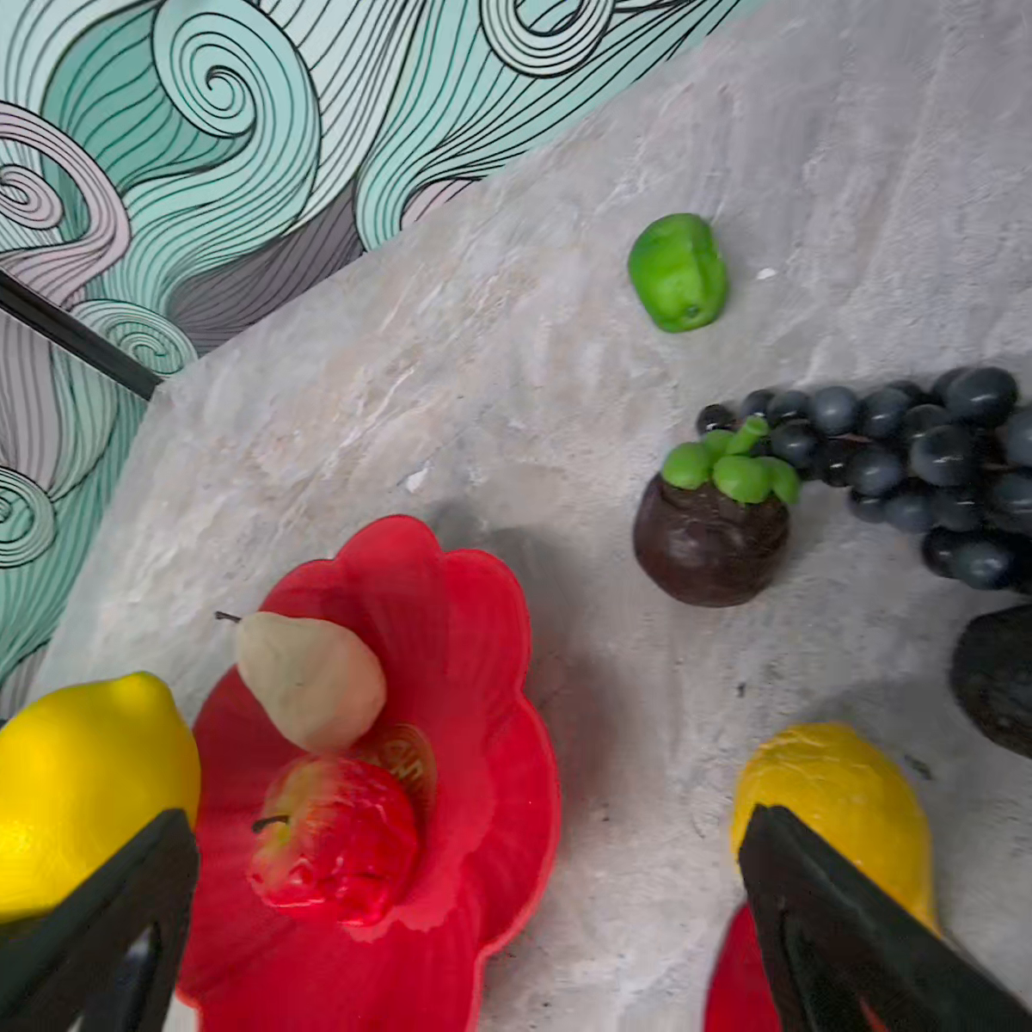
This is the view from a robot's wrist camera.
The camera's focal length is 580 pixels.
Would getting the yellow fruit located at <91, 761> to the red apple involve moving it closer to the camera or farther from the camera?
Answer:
Farther.
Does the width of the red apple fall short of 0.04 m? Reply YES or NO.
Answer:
NO.
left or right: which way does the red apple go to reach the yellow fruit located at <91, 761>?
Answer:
Left.
